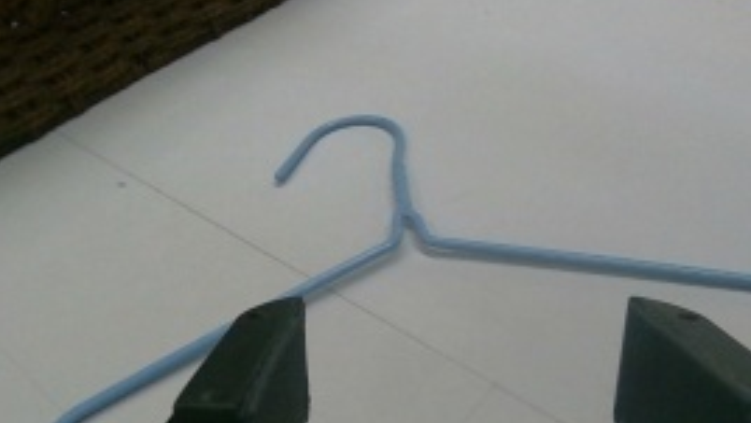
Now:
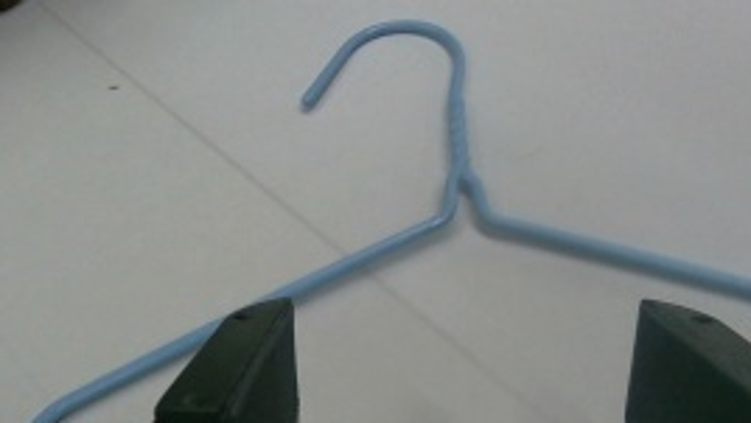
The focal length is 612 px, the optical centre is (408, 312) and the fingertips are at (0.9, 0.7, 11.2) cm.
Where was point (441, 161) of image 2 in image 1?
[389, 207]
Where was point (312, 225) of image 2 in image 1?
[286, 263]
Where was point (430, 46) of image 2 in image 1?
[376, 131]
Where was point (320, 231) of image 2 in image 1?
[292, 266]
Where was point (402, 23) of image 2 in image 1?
[353, 118]
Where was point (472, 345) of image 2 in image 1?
[421, 333]
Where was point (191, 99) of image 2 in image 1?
[185, 186]
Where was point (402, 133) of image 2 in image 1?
[356, 191]
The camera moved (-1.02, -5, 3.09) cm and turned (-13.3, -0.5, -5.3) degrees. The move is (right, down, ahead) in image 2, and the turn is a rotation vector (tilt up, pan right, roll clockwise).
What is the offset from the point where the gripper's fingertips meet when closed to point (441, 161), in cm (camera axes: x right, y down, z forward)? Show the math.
Same point in image 1: (389, 207)
Lens distortion: small
With the camera's turn undone = (389, 207) rotated by (13.3, 0.5, 5.3) degrees = (411, 51)
Parallax in y = 51 - 161 = -110 px
Pixels from centre = 51 - 312 = -261 px
Depth = (focal length * move down - pixels from centre * move ahead) / parallax = (612 * (-5) - (-261) * 3.09) / (-110) = (-3060 - (-806.49)) / (-110) = -2253.51 / (-110) = 20.5 cm
Right of the camera = (x - centre x) * depth / focal length = (441 - 408) * 20.5 / 612 = 1.1 cm
Down from the camera = (y - centre y) * depth / focal length = (161 - 312) * 20.5 / 612 = -5.1 cm
Offset = (right, down, depth) - fingertips = (1.1, -5.1, 20.5) - (0.9, 0.7, 11.2) = (0.2, -5.8, 9.3) cm
If I closed now, would that point be between the fingertips? no
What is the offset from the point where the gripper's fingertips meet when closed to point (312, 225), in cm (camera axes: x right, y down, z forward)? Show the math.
Same point in image 1: (286, 263)
Lens distortion: small
With the camera's turn undone = (286, 263) rotated by (13.3, 0.5, 5.3) degrees = (298, 103)
Parallax in y = 103 - 225 = -122 px
Pixels from centre = 103 - 312 = -209 px
Depth = (focal length * move down - pixels from centre * move ahead) / parallax = (612 * (-5) - (-209) * 3.09) / (-122) = (-3060 - (-645.81)) / (-122) = -2414.19 / (-122) = 19.8 cm
Right of the camera = (x - centre x) * depth / focal length = (312 - 408) * 19.8 / 612 = -3.1 cm
Down from the camera = (y - centre y) * depth / focal length = (225 - 312) * 19.8 / 612 = -2.8 cm
Offset = (right, down, depth) - fingertips = (-3.1, -2.8, 19.8) - (0.9, 0.7, 11.2) = (-4.0, -3.5, 8.6) cm
If I closed now, would that point be between the fingertips? no
